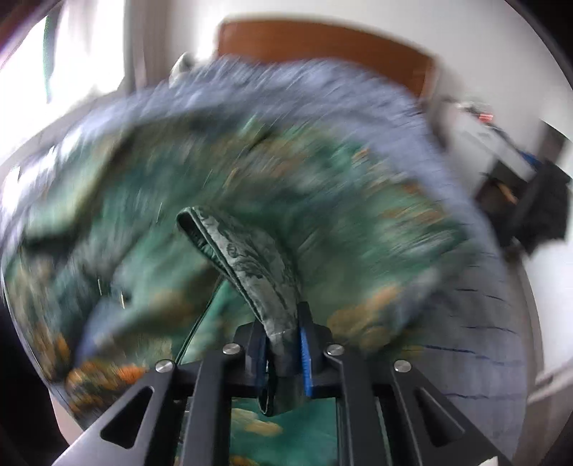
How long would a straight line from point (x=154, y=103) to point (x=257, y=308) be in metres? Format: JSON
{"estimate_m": 0.925}
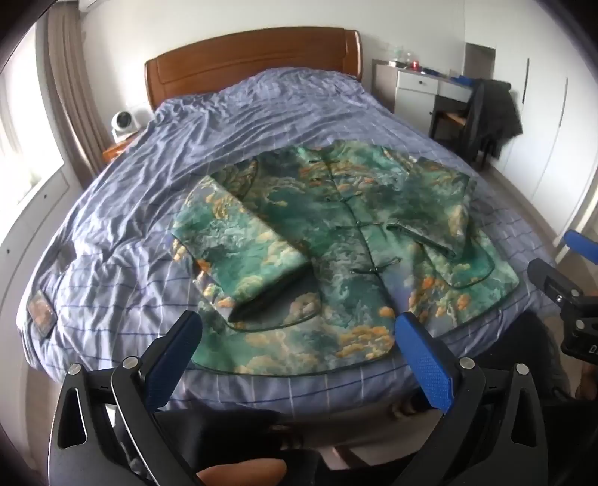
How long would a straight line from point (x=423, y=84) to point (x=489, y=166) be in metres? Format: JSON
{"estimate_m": 1.133}
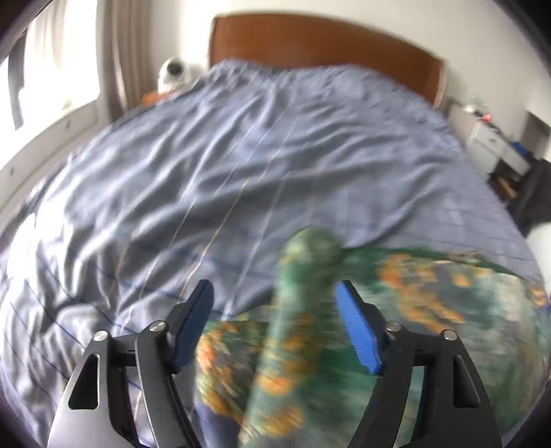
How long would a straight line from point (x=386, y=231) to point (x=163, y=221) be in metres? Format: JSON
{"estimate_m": 0.276}
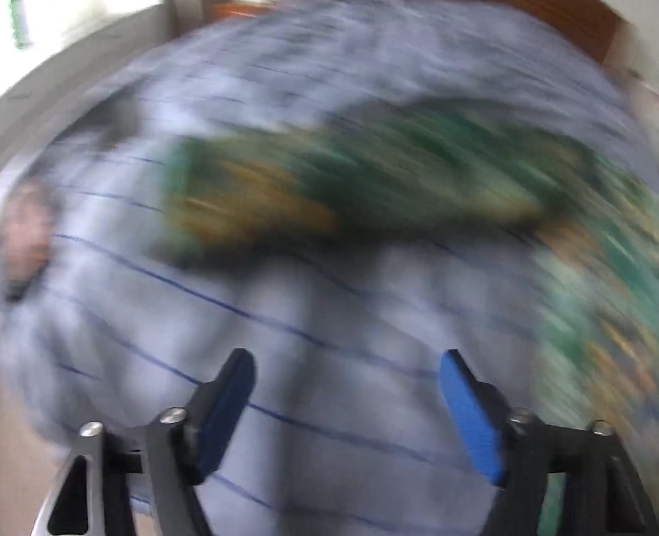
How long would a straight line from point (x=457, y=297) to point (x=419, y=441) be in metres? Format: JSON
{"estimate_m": 0.108}
